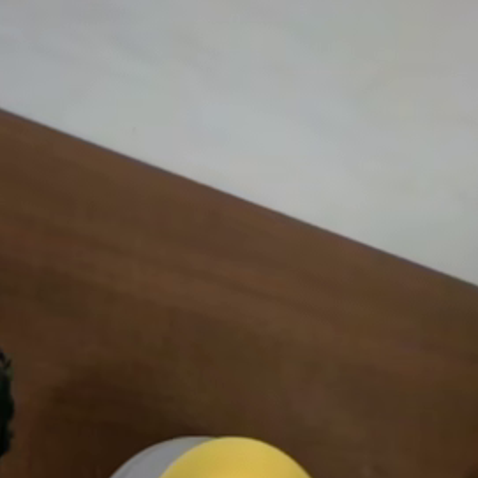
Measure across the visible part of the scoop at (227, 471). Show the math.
True size ~ 11.5 cm
Edges: (115, 471), (306, 471)
Size in the image = 306 - 115 = 191 px
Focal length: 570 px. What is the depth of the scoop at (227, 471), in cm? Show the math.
Distance = focal length * true size / size in the image = 570 * 11.5 / 191 = 34.3 cm
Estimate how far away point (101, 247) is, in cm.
47.5
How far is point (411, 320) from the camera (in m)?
0.610
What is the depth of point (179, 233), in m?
0.526
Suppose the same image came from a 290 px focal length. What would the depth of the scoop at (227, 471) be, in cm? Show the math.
Distance = focal length * true size / size in the image = 290 * 11.5 / 191 = 17.5 cm
